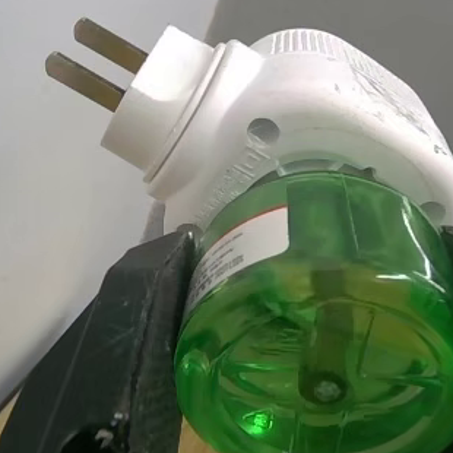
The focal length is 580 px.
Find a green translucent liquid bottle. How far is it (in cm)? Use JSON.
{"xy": [330, 354], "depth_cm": 7.9}
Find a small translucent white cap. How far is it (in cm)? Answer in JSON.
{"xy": [142, 130], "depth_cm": 10.4}
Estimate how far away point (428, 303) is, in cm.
7.3
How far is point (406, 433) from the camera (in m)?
0.085
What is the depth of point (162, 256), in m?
0.084
